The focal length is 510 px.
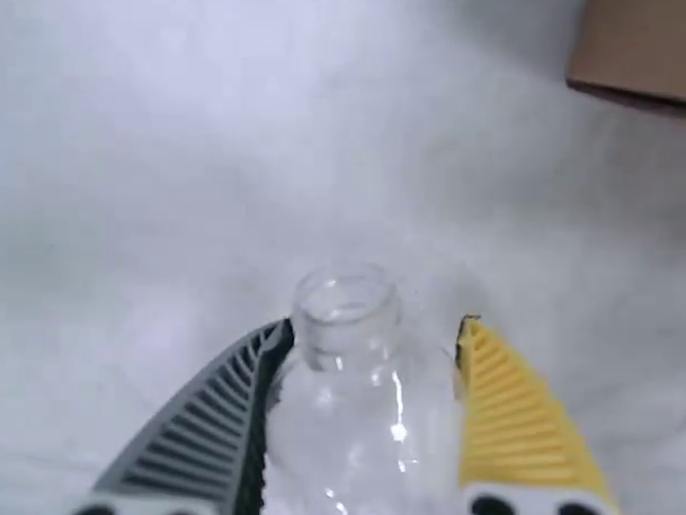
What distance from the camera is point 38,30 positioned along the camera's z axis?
0.382ft

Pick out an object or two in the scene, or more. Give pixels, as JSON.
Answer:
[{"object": "clear bottle", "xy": [355, 425]}, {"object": "box", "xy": [642, 47]}]

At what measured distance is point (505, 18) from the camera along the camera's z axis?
113mm

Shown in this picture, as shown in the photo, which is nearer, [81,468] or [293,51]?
[293,51]

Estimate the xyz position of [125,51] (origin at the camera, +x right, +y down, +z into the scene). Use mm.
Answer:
(-50, -47, 117)

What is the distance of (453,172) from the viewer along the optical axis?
0.413ft

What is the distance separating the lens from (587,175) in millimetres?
128

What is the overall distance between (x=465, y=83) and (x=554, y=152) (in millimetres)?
29

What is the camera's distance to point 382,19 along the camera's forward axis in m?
0.114

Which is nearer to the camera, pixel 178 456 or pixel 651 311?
pixel 178 456

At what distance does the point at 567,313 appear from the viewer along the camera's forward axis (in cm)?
13.9

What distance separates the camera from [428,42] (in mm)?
115

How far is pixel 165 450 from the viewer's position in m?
0.089

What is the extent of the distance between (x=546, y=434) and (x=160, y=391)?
10.9 cm

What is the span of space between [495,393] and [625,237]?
6.2 cm

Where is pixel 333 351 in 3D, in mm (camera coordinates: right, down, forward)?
(-2, 22, 118)

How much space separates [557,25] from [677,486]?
0.154 m
